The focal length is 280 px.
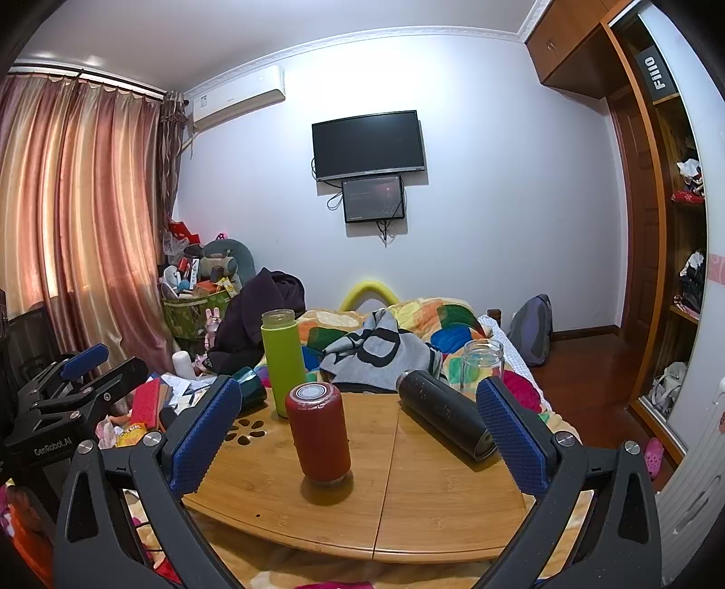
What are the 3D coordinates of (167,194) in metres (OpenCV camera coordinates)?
(-1.616, -0.916, 1.886)

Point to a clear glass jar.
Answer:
(483, 365)

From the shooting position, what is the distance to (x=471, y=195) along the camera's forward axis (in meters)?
1.69

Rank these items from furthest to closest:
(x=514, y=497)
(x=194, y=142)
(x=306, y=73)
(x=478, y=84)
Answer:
(x=194, y=142) → (x=306, y=73) → (x=478, y=84) → (x=514, y=497)

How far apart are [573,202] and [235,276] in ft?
8.55

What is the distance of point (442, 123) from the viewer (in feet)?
5.20

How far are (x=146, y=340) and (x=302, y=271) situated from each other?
129.3 cm

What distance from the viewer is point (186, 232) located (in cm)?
196.8

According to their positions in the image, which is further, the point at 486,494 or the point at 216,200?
the point at 216,200

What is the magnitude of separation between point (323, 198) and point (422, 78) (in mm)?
1184

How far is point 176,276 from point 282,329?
1.96 metres

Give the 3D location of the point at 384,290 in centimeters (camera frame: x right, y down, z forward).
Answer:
(20.2, -7.4, 195.4)

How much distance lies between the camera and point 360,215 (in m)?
1.81

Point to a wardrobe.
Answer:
[671,254]

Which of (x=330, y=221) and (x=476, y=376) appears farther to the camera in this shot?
(x=330, y=221)

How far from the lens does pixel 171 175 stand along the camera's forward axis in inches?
73.66

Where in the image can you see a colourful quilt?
[422,331]

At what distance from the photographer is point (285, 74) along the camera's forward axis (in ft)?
5.39

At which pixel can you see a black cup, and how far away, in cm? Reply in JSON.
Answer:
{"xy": [447, 419], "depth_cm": 33.8}

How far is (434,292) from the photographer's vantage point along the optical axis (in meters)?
1.91

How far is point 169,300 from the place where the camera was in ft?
5.88
